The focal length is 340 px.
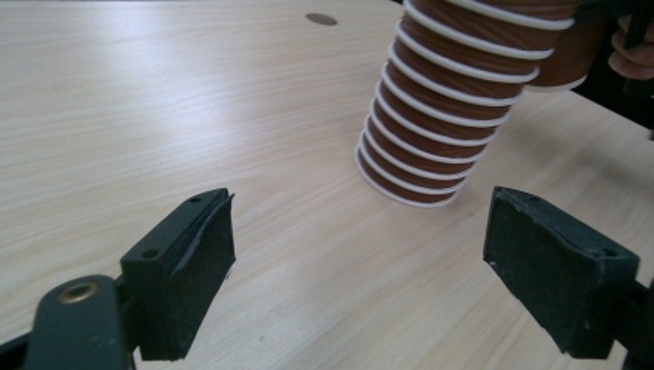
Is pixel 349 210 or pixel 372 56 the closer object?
pixel 349 210

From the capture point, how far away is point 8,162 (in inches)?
7.94

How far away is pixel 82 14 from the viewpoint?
1.168 feet

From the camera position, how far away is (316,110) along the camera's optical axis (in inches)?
12.36

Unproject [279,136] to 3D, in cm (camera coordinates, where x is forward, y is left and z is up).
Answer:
(27.4, 3.9, 4.0)

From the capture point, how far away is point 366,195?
24.5 centimetres

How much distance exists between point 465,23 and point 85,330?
18.5 centimetres

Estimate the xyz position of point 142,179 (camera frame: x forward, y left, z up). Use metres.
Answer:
(0.213, 0.118, 0.004)

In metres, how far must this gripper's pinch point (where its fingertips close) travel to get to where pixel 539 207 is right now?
0.053

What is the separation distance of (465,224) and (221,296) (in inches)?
6.84

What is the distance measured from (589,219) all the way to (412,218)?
6.51 inches

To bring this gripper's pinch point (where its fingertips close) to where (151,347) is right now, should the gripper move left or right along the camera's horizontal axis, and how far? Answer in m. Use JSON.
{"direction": "left", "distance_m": 0.045}

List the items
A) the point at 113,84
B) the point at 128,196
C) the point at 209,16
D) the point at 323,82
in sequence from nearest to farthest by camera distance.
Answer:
the point at 128,196 → the point at 113,84 → the point at 323,82 → the point at 209,16

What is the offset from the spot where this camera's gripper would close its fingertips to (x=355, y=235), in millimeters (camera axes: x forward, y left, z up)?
(103, -9, -25)

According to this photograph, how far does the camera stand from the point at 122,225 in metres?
0.187

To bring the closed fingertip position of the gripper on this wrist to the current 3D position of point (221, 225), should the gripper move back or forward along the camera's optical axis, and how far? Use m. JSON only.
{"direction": "back", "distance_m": 0.025}

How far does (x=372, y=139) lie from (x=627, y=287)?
0.186 m

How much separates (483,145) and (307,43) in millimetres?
281

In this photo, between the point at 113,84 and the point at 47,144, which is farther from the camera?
the point at 113,84

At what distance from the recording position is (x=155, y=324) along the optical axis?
0.066m

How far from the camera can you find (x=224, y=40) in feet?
1.246

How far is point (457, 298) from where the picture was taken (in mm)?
198

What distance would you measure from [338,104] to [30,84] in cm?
25.3

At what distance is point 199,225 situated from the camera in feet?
0.260

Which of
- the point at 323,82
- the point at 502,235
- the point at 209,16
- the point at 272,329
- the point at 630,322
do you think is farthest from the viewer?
the point at 209,16

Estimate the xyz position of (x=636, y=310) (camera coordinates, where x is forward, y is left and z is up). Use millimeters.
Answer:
(60, -56, -23)

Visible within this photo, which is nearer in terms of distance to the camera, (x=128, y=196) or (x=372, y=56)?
(x=128, y=196)
